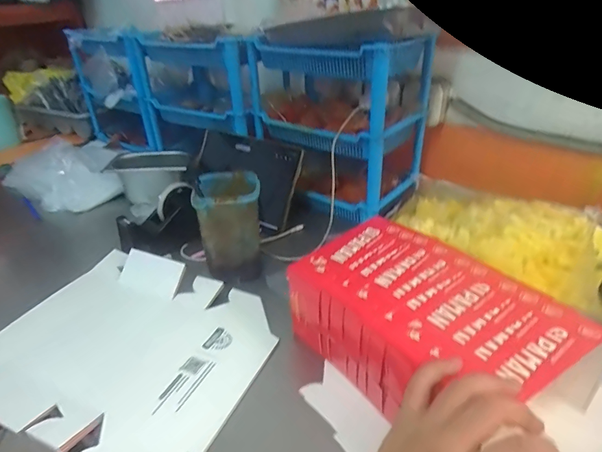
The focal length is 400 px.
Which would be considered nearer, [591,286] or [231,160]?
[591,286]

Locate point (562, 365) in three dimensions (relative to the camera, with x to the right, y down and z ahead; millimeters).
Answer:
(219, 117, 332)

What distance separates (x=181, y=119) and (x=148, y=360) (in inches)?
22.16

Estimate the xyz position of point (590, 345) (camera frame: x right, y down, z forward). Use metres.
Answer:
(0.251, 0.103, 0.342)

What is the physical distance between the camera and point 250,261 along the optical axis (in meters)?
0.613

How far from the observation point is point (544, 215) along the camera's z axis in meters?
0.634

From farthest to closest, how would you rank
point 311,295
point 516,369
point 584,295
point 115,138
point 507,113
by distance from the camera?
point 115,138 > point 507,113 > point 584,295 > point 311,295 > point 516,369

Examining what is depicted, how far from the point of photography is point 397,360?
0.363 m

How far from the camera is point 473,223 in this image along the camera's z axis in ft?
2.099

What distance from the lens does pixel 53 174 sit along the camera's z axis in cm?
85.6

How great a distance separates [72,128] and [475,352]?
4.343 ft

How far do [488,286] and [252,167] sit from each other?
0.661 meters

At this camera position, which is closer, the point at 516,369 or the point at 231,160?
the point at 516,369

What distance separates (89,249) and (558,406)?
981 mm

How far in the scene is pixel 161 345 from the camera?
0.544m

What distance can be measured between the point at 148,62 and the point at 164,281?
55.9 cm

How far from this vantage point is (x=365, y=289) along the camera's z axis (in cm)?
42.6

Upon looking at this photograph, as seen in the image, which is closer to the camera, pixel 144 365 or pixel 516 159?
pixel 144 365

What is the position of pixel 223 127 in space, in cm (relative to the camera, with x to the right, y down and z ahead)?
(-16.2, -20.6, 82.7)

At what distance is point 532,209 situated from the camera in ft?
2.108

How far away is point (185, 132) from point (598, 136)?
2.970ft

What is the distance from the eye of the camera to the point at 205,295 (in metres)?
0.578

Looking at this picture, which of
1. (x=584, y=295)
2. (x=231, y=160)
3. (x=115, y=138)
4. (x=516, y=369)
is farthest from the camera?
(x=115, y=138)
